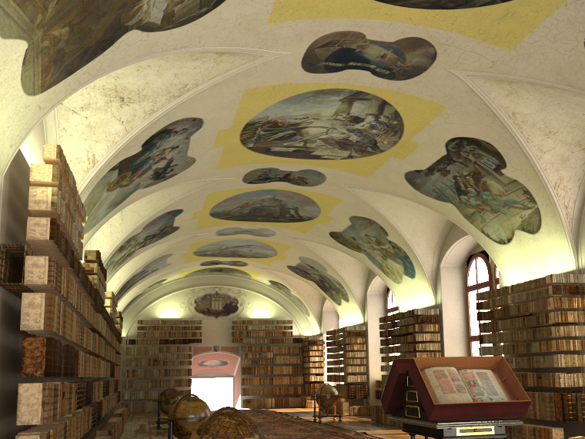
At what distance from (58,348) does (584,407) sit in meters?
10.6

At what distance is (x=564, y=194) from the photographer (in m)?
14.9

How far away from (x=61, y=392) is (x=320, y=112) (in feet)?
27.3

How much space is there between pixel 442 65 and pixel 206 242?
58.8 feet

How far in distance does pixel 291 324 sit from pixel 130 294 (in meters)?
9.31

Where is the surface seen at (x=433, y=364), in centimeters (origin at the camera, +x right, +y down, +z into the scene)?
(174, 178, 824)

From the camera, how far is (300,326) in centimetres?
3914

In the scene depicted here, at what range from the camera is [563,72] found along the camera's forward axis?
11.7 metres

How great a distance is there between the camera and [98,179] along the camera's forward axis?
1332cm

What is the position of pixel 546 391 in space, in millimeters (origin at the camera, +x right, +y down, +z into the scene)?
(5826, 3936, 15169)

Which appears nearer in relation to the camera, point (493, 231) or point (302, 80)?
point (302, 80)

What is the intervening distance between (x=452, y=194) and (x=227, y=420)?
11.7 metres

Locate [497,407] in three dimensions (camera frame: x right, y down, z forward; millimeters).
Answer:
(2419, 2219, 7832)

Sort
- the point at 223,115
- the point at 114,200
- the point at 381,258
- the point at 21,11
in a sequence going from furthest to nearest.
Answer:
the point at 381,258, the point at 114,200, the point at 223,115, the point at 21,11

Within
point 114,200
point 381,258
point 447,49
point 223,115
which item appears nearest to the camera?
point 447,49

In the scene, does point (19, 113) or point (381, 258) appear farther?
point (381, 258)

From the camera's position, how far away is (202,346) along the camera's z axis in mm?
37785

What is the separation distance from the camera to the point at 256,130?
1594 centimetres

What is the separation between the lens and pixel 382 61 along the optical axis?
12.8 meters

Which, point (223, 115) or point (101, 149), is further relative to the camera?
point (223, 115)

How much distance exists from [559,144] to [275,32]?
675 centimetres

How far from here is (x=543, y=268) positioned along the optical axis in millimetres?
16300

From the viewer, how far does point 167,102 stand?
12.5 metres
